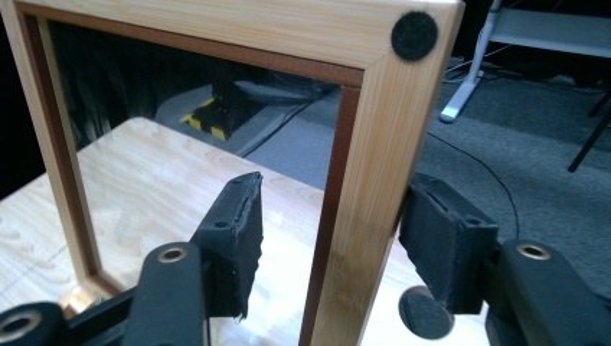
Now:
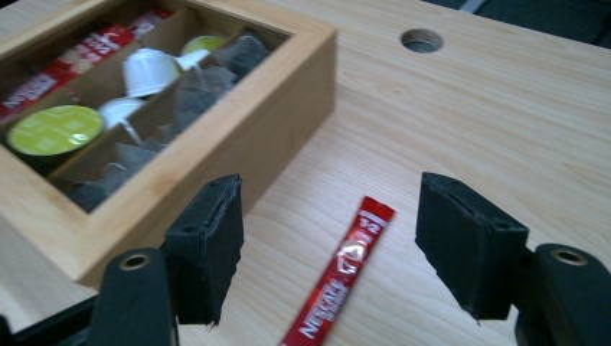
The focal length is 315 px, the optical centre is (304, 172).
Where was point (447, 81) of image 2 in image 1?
out of view
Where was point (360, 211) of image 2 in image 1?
out of view
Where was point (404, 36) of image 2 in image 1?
[402, 298]
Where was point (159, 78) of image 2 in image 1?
out of view
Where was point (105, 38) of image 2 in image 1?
out of view
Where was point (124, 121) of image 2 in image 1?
out of view
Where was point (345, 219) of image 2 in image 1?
out of view
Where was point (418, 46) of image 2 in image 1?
[422, 319]
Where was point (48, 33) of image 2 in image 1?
out of view
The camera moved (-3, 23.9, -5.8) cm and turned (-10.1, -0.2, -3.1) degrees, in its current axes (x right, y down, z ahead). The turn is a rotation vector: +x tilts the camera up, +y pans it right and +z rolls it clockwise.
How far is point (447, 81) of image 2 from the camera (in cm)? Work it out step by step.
Same point in image 1: out of view, so can't triangulate
Depth ≈ 32.6 cm
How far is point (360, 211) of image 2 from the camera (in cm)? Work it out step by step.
Same point in image 1: out of view, so can't triangulate
Depth ≈ 23.8 cm
